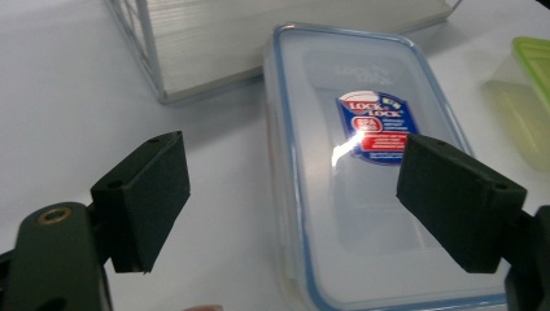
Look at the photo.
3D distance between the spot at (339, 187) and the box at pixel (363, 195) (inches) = 0.5
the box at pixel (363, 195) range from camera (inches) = 5.7
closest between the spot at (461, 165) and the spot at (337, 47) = spot at (461, 165)
